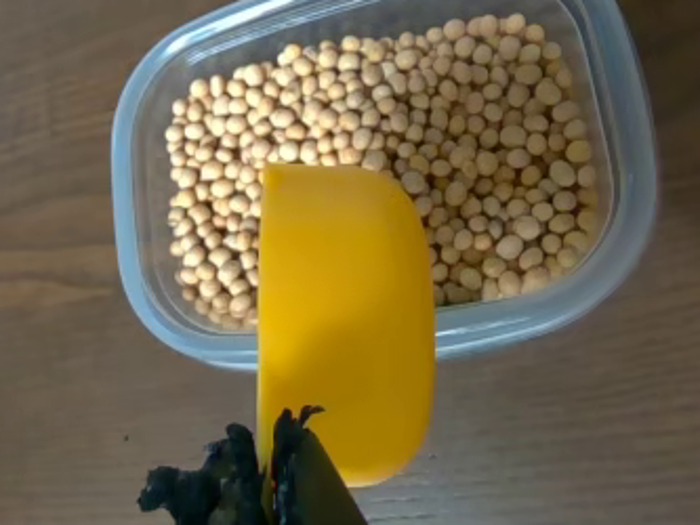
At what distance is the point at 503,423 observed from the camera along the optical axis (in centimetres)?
25.5

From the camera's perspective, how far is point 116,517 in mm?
291

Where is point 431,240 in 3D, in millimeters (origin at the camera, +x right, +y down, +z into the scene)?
(25, -7, 219)

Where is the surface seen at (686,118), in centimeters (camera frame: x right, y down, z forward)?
(11.3, -4.9, 25.1)

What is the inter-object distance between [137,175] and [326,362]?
142 mm

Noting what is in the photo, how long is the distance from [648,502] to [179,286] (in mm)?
170

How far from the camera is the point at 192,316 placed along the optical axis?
222 mm

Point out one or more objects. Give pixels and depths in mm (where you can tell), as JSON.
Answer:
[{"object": "clear tub", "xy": [640, 145]}, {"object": "yellow scoop", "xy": [347, 326], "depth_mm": 116}]

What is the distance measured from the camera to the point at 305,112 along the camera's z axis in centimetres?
23.0

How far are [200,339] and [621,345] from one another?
143mm

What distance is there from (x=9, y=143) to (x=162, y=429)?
0.556 feet

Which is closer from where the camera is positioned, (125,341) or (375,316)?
(375,316)

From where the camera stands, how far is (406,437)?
118mm

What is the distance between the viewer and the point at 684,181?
24.9 cm

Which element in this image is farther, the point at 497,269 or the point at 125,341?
the point at 125,341

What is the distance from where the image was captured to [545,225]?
0.693ft

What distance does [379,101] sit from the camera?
0.742 ft

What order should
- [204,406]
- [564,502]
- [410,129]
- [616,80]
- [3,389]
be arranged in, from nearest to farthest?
[616,80], [410,129], [564,502], [204,406], [3,389]
